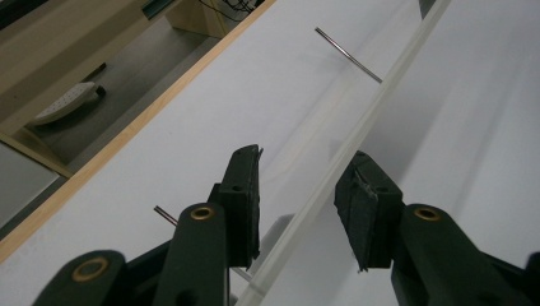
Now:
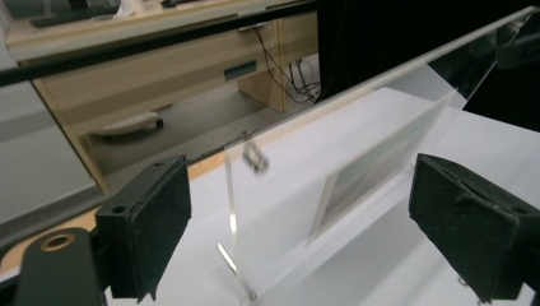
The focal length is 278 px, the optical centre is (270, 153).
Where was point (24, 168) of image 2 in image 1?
out of view
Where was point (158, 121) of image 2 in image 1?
[98, 90]
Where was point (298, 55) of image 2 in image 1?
out of view
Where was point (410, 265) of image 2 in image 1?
hidden
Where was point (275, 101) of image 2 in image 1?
[214, 28]
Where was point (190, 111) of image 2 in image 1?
[128, 67]
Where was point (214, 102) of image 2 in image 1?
[151, 49]
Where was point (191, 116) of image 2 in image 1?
[132, 73]
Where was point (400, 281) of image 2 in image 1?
hidden
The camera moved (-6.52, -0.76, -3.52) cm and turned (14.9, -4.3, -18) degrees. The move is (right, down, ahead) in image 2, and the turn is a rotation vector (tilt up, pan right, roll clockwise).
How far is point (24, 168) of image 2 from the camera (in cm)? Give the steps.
Same point in image 1: out of view, so can't triangulate
Estimated depth ~ 113.9 cm
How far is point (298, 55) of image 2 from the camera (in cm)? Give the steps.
Same point in image 1: out of view, so can't triangulate
Estimated depth ~ 177.3 cm
